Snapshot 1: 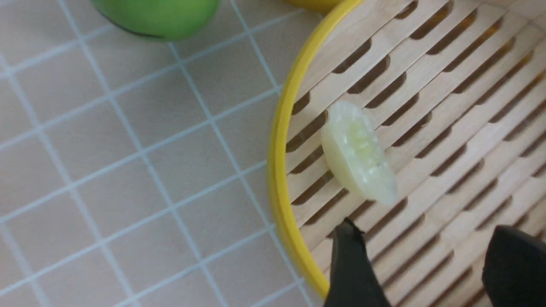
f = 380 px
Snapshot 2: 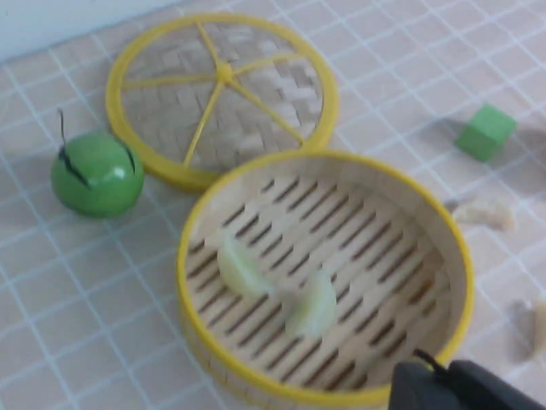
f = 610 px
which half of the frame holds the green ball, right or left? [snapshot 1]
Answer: left
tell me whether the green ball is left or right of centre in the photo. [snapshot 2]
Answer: left
